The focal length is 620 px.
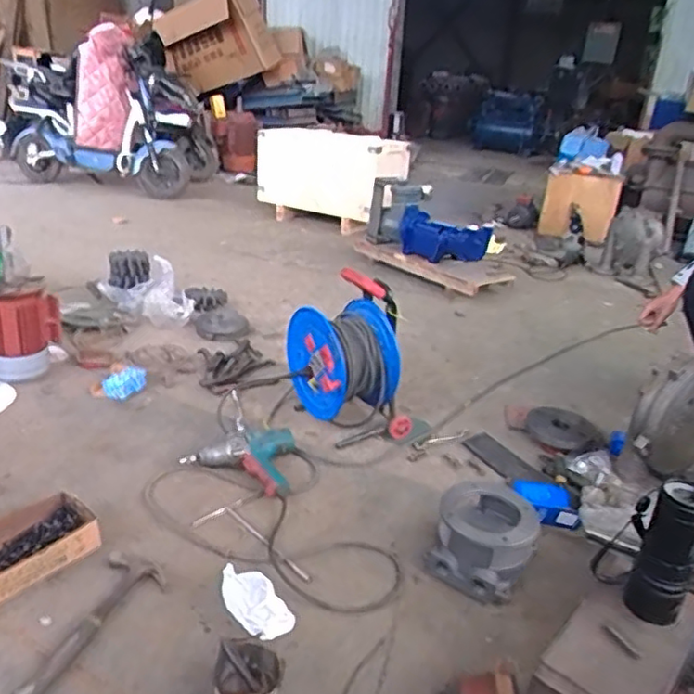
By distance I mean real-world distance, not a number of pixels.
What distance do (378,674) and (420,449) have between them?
28.03 inches

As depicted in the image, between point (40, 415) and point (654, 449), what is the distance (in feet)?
5.18

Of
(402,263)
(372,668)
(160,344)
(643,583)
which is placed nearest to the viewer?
(643,583)

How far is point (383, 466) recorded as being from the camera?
5.271ft

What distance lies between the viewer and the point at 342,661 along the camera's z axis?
41.76 inches

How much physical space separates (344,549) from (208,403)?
0.67 metres

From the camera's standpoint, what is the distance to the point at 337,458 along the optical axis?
162.4cm

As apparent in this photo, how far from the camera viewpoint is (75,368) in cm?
185.2

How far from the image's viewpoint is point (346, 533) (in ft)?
4.44

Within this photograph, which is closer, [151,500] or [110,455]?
[151,500]

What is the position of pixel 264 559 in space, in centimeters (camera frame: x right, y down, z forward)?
(-16.0, 41.4, 121.0)

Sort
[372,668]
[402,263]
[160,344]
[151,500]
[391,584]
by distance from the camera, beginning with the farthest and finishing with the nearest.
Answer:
1. [402,263]
2. [160,344]
3. [151,500]
4. [391,584]
5. [372,668]

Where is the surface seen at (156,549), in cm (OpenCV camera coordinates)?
(-37.9, 40.3, 123.6)

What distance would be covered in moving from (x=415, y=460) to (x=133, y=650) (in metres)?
0.83

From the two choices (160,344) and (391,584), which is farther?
(160,344)

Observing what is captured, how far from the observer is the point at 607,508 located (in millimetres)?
1445

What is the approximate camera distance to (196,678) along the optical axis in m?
1.00

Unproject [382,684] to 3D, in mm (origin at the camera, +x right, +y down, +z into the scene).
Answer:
(59, 557, 1028)

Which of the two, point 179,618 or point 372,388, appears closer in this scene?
point 179,618

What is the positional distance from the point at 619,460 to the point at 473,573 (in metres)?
0.62

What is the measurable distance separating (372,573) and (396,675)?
0.23 m

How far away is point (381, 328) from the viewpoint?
1622 mm

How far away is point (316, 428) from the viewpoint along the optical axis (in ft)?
5.67
